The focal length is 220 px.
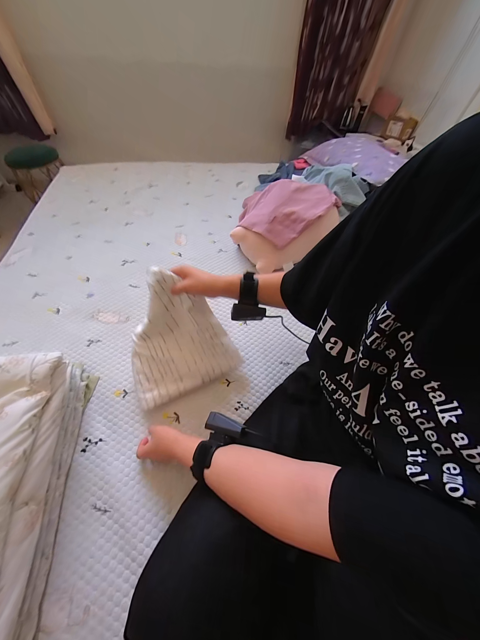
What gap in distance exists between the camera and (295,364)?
2.040 feet

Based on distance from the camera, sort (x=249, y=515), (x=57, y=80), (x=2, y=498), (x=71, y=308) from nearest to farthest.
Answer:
(x=249, y=515)
(x=2, y=498)
(x=71, y=308)
(x=57, y=80)

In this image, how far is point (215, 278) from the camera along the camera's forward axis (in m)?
0.454

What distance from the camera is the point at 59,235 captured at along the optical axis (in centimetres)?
81.9

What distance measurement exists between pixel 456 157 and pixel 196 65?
4.732ft

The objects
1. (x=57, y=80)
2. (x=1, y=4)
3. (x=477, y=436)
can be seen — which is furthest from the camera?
(x=57, y=80)

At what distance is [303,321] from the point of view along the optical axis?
46.0 cm

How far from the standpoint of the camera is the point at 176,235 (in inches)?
34.01

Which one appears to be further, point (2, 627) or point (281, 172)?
point (281, 172)

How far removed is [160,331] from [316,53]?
166.7 cm

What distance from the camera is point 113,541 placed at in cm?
39.3

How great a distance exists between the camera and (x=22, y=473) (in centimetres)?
33.5

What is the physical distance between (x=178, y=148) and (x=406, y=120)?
149.6 cm

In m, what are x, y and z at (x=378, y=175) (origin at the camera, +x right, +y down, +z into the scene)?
(0.546, -0.571, 0.876)

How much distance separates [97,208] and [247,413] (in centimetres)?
99.8

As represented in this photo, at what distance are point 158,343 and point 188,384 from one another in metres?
0.120

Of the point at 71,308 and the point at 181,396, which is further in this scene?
the point at 71,308

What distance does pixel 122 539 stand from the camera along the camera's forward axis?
393 mm

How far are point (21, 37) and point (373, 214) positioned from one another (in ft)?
6.533

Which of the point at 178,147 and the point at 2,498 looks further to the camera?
the point at 178,147

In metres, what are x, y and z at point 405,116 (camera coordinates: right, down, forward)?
(0.998, -1.226, 1.337)

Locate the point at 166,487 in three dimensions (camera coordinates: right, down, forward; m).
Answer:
(-0.146, 0.335, 0.442)

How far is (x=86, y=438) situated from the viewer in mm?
474
